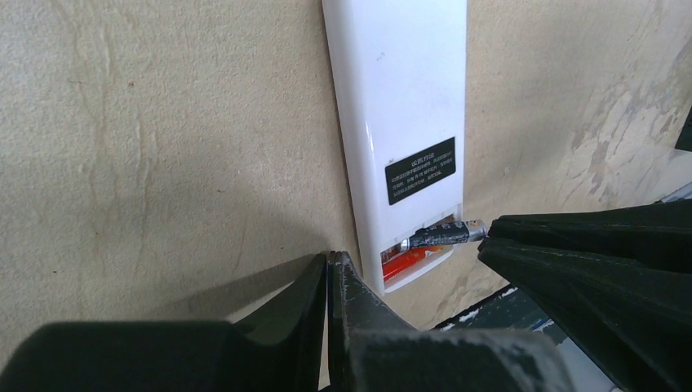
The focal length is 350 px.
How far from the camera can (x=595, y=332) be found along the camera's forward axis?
14.1 centimetres

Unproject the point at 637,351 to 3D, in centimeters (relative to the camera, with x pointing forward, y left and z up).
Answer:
(12.5, -10.3, -5.5)

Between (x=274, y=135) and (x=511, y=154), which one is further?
(x=511, y=154)

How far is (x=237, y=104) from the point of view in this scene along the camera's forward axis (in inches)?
4.38

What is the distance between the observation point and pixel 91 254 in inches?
4.05

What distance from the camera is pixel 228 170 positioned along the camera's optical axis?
117mm

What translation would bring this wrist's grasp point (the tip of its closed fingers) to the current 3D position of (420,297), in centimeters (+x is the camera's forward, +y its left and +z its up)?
(5.6, -4.8, -3.3)

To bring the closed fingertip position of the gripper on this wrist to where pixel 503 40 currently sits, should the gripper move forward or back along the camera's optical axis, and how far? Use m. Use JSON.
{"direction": "forward", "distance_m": 0.020}

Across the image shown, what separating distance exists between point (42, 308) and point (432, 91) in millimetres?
143

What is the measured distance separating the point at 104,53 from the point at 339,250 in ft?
0.35

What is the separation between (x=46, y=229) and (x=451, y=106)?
13.8 centimetres

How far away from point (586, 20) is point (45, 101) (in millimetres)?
253

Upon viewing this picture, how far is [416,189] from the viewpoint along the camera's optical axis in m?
0.14

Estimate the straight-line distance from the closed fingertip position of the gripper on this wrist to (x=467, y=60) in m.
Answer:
0.11

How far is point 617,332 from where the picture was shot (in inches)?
5.07

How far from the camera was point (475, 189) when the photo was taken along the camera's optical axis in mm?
197

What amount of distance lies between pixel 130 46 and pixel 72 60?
0.01 metres

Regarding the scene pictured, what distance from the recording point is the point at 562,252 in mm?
135

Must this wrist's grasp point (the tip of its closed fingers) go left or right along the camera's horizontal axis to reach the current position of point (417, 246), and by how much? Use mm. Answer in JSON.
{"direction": "right", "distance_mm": 38}

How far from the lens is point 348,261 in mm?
125

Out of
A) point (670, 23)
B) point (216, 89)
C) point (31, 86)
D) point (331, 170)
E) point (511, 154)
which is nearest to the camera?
point (31, 86)

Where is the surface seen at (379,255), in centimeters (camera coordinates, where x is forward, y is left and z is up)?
(15.0, -1.2, -2.4)

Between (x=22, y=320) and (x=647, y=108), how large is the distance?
1.350 feet

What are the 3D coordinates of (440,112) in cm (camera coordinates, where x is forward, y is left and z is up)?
(13.6, -3.4, 3.4)

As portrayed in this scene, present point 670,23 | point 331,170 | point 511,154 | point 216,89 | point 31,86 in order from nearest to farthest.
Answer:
point 31,86 → point 216,89 → point 331,170 → point 511,154 → point 670,23

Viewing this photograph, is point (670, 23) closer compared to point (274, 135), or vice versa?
point (274, 135)

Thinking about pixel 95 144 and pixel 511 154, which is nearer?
pixel 95 144
